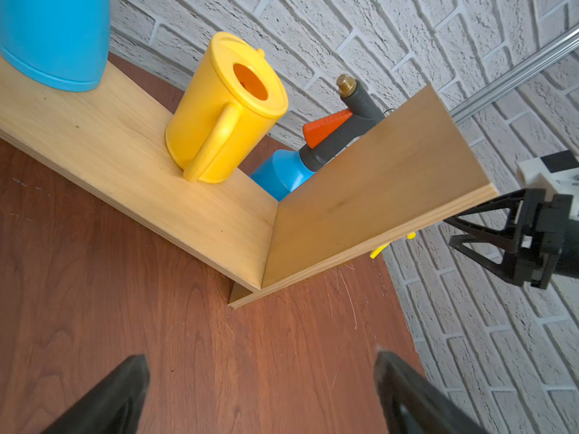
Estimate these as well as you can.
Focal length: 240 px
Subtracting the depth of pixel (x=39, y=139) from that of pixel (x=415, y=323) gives 53.1 centimetres.
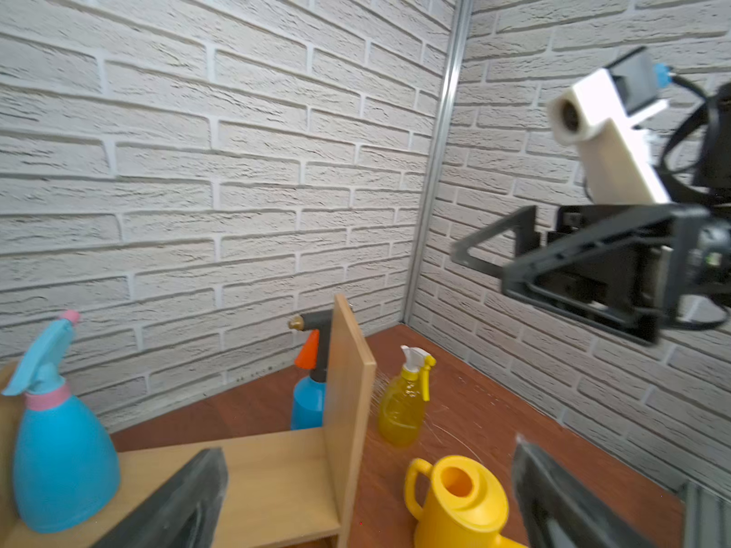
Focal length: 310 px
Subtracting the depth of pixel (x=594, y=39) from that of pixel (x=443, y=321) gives 34.7 centimetres.
